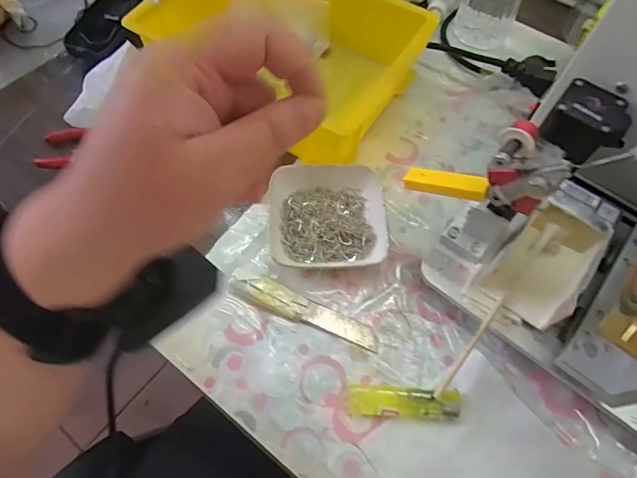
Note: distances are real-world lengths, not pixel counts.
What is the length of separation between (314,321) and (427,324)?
8.9cm

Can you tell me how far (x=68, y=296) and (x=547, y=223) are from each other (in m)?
0.329

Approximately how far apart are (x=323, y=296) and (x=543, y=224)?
0.591 feet

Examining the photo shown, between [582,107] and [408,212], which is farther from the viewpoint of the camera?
[408,212]

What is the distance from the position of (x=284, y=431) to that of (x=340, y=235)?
6.06 inches

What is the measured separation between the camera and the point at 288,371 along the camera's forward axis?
32.7 cm

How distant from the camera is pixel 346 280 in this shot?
0.366 m

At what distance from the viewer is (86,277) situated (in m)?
0.176

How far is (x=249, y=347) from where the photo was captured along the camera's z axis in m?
0.336

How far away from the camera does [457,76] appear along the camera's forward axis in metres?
0.473

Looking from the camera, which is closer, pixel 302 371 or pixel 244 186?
pixel 244 186

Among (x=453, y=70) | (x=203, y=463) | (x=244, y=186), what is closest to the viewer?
(x=244, y=186)

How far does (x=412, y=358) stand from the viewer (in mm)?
338

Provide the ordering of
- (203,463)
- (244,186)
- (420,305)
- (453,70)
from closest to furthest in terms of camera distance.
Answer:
(244,186) < (420,305) < (203,463) < (453,70)

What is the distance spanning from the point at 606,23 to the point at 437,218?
18.3cm

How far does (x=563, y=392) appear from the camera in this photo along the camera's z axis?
33.3cm

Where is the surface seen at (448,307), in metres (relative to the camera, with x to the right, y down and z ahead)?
(0.104, 0.055, 0.356)

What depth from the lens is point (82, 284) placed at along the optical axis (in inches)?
6.96

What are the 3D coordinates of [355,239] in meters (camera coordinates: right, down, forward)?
(0.031, 0.000, 0.368)

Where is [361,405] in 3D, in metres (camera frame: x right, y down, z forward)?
(0.030, 0.119, 0.320)

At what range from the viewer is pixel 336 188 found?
397mm

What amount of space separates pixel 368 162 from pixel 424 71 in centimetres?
14.3

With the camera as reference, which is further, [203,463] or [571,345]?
[203,463]
